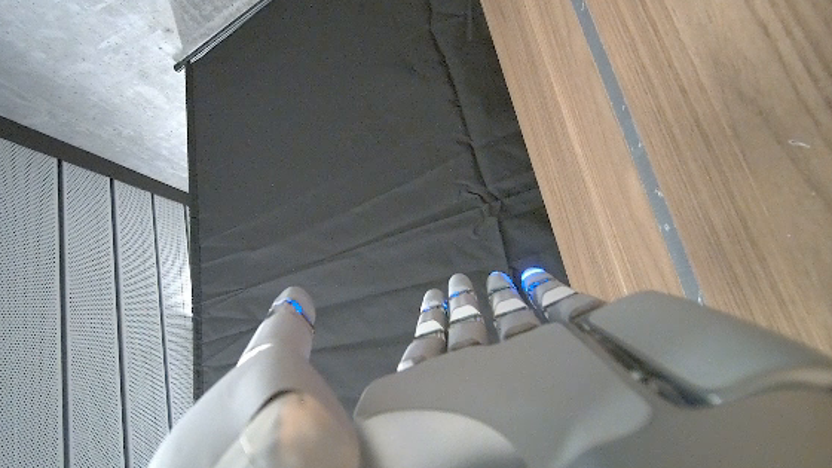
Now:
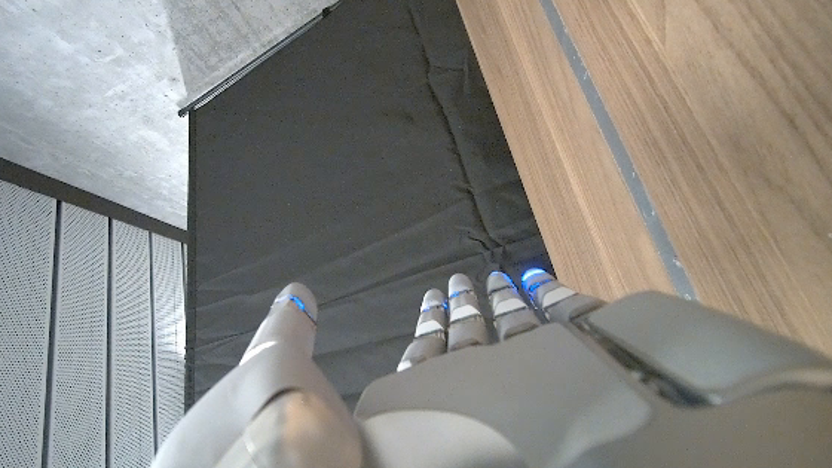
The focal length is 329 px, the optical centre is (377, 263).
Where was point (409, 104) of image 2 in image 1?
[410, 54]
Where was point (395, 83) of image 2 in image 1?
[397, 32]
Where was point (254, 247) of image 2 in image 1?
[255, 204]
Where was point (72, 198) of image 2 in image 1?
[72, 157]
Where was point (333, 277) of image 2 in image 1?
[333, 232]
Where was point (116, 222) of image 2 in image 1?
[118, 182]
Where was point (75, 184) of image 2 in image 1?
[74, 144]
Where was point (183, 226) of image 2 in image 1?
[184, 188]
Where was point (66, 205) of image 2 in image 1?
[66, 165]
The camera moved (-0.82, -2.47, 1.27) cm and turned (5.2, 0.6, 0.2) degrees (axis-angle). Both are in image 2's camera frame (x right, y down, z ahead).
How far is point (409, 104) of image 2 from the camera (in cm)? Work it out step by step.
Same point in image 1: (410, 54)
Lens distortion: small, but non-square pixels can throw off triangulation
Depth ≈ 74.8 cm
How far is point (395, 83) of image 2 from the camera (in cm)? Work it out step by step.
Same point in image 1: (397, 32)
Lens distortion: small, but non-square pixels can throw off triangulation
Depth ≈ 77.4 cm
